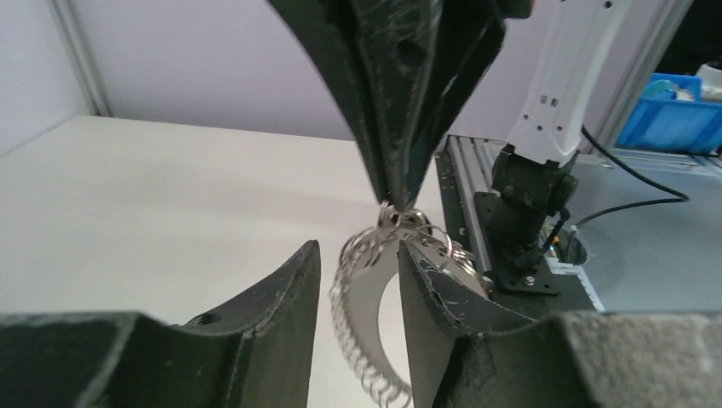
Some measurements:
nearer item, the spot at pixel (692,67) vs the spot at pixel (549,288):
The spot at pixel (549,288)
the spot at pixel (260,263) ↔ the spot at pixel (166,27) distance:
0.513 meters
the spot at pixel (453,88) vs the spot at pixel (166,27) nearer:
The spot at pixel (453,88)
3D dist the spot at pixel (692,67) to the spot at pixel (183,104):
1.491 meters
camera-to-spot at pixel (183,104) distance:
0.749 meters
